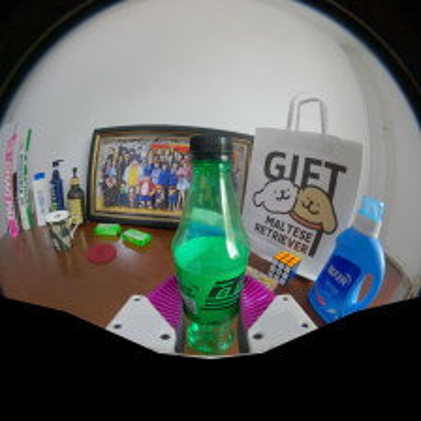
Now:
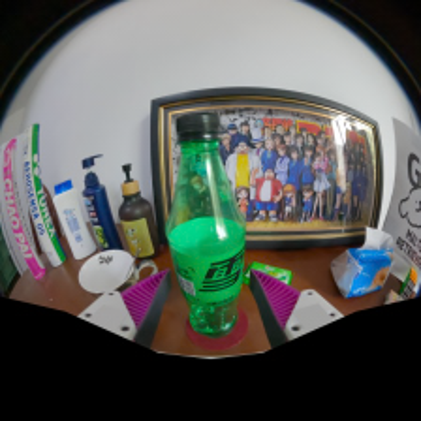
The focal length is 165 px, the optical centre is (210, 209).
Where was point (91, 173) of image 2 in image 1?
[55, 170]
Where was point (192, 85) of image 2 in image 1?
[119, 119]
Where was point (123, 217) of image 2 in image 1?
[69, 198]
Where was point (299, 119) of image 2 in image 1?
[175, 143]
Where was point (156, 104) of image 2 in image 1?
[96, 132]
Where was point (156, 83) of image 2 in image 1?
[101, 115]
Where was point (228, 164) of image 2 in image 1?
[125, 172]
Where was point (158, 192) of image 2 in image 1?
[89, 186]
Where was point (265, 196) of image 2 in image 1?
[144, 192]
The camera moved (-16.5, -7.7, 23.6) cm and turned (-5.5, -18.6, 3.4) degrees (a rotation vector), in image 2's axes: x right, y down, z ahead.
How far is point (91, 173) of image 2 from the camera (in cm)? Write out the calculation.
Same point in image 1: (55, 170)
Lens distortion: too large to triangulate
Depth ≈ 28.4 cm
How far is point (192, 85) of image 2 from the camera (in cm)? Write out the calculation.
Same point in image 1: (119, 119)
Lens distortion: too large to triangulate
Depth ≈ 32.8 cm
